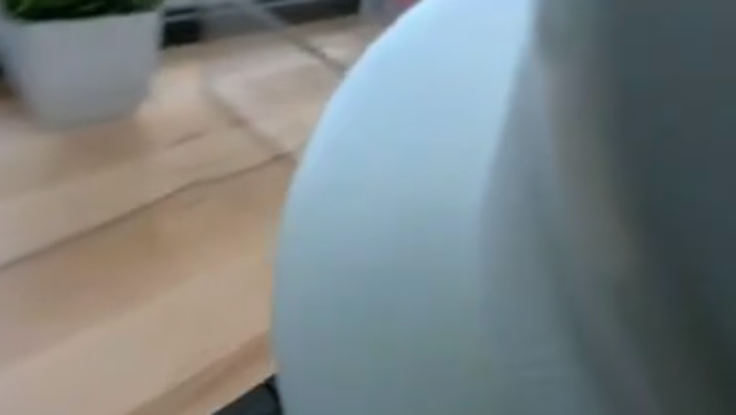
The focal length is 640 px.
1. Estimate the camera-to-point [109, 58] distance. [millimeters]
about 356 mm
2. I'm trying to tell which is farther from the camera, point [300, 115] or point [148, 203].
point [300, 115]
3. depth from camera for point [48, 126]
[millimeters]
about 366 mm
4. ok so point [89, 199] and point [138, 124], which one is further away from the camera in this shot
point [138, 124]
